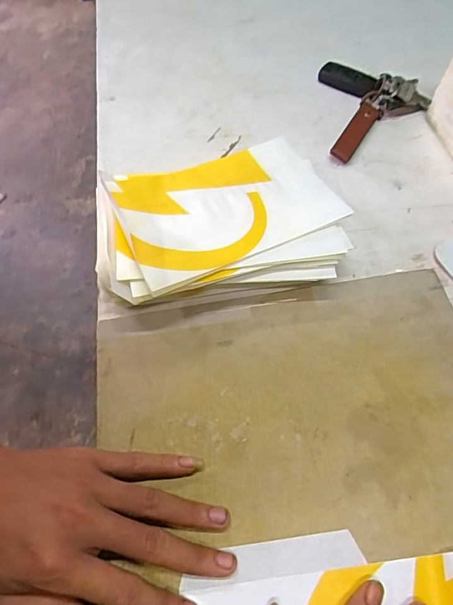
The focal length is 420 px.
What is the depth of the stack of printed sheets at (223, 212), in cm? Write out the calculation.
Edge pixels: (97, 262), (353, 212)
Real size ≈ 22.0 cm
Apparent size = √((353 - 97)² + (262 - 212)²) = 261 px
Distance = focal length · real size / apparent size = 420 · 22.0 / 261 = 35.4 cm
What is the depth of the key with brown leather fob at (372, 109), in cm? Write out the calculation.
Edge pixels: (317, 80), (417, 80)
Real size ≈ 10.4 cm
Apparent size = 417 - 317 = 100 px
Distance = focal length · real size / apparent size = 420 · 10.4 / 100 = 43.7 cm
